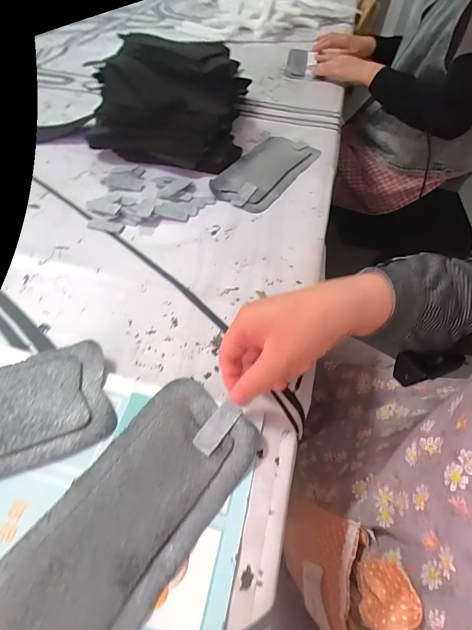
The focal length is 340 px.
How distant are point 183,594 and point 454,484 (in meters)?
0.20

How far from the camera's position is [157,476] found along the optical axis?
10.14 inches

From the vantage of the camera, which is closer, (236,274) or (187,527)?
(187,527)

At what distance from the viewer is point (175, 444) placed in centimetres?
27.3

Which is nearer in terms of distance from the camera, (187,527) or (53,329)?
(187,527)

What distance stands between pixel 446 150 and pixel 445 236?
352mm

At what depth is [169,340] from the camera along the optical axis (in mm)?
348

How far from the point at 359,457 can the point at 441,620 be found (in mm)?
185

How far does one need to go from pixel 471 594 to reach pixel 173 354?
0.27 m

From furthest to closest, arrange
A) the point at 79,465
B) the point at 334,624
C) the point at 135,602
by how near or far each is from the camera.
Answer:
the point at 334,624, the point at 79,465, the point at 135,602

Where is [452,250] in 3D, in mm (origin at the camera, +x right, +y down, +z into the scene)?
(709, -210, 1110)

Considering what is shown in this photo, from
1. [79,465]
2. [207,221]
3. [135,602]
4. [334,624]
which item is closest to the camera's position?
[135,602]

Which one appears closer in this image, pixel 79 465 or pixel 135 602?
pixel 135 602

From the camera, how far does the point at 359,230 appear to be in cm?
103.7

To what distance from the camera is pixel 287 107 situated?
741 millimetres

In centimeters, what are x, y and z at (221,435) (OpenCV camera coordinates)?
(-1.2, 9.8, 27.6)

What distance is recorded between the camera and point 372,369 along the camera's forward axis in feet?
1.72

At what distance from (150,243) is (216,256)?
3.56 inches

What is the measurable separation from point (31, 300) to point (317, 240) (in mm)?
352

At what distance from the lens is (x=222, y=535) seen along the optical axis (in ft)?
0.79

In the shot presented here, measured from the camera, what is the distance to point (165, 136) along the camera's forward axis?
1.718 feet

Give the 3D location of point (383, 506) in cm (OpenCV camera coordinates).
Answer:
(12.7, 16.5, 29.3)

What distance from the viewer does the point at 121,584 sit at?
0.714 ft
